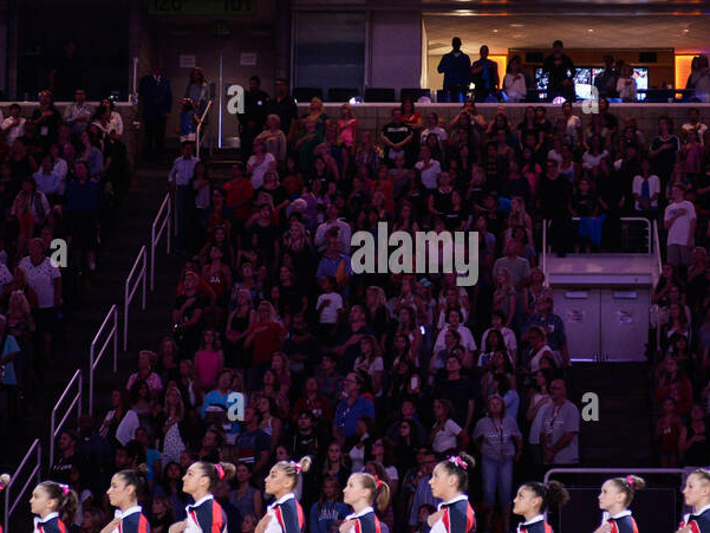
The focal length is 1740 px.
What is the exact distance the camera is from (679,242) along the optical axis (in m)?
19.8

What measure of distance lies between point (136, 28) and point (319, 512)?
14.7 m

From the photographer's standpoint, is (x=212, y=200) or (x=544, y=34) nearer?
(x=212, y=200)

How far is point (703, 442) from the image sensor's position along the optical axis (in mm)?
16375

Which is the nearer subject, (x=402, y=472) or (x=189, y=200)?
(x=402, y=472)

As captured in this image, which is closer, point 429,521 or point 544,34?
point 429,521

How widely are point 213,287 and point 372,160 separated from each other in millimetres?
3266

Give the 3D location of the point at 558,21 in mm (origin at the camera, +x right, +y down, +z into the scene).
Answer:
(3425, -4119, 29309)

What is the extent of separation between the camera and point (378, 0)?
28528 millimetres

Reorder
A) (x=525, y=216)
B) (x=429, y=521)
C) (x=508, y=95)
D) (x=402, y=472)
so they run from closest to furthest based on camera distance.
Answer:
(x=429, y=521)
(x=402, y=472)
(x=525, y=216)
(x=508, y=95)

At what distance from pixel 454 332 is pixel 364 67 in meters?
12.0

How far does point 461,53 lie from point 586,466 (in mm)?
10339

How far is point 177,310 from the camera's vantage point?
19087 millimetres

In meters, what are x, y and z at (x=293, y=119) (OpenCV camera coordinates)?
(-0.83, -1.97, 23.54)

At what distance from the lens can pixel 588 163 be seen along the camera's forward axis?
2148cm

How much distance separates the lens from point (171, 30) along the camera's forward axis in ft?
96.5

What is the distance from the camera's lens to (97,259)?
22401mm

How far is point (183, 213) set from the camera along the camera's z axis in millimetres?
22033

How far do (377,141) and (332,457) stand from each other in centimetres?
981

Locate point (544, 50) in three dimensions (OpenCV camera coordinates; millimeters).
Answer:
(3235, -3698, 29759)

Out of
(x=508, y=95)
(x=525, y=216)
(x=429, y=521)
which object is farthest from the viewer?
(x=508, y=95)

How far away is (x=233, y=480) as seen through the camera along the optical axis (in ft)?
49.6

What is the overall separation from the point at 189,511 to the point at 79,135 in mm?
12049
